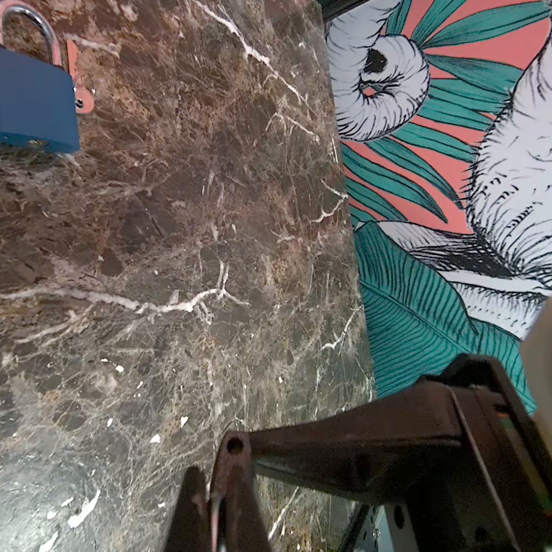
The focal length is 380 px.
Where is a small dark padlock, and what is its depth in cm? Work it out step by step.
Pixel: (27, 85)
Edge pixels: (21, 2), (35, 148)
Size in the image = sqrt((35 - 21)^2 + (148 - 2)^2) = 147 px
Actual size: about 7.2 cm
Distance from the camera = focal length * actual size / size in the image = 380 * 7.2 / 147 = 18.6 cm
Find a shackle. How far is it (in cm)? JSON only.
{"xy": [4, 7], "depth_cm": 19.2}
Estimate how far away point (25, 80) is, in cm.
19.2
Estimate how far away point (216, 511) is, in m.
0.077
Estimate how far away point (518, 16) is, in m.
0.550
